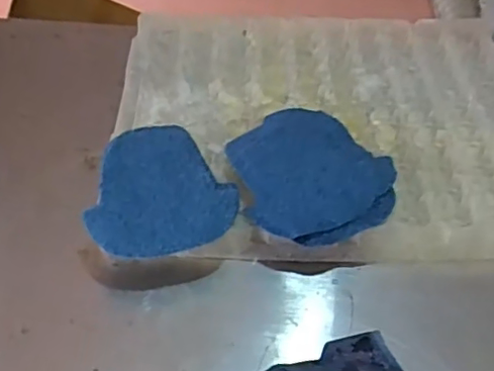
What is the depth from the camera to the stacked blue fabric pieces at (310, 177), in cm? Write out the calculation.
Edges: (234, 172), (397, 172)
Physical size across the line of sight ≈ 15.2 cm
Size in the image = 397 − 234 = 163 px
Focal length ≈ 600 px
Distance = focal length × physical size ÷ size in the image = 600 × 15.2 ÷ 163 = 56.0 cm
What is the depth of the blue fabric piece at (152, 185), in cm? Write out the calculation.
Edges: (84, 211), (238, 211)
Physical size across the line of sight ≈ 13.7 cm
Size in the image = 238 − 84 = 154 px
Distance = focal length × physical size ÷ size in the image = 600 × 13.7 ÷ 154 = 53.4 cm
